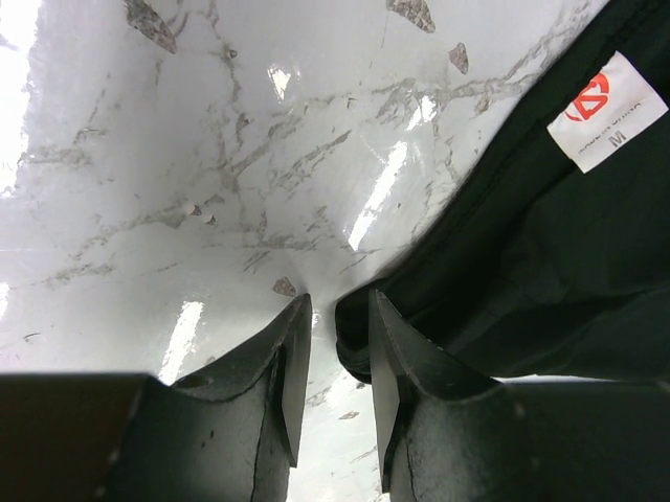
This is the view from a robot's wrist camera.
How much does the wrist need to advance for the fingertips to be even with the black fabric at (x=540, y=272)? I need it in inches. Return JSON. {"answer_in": 0.8}
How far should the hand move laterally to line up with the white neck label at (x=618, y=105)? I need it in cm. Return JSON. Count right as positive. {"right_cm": 9.3}
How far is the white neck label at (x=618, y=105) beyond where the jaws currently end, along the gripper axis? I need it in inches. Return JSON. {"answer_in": 1.6}
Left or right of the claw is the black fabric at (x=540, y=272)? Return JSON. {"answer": "right"}
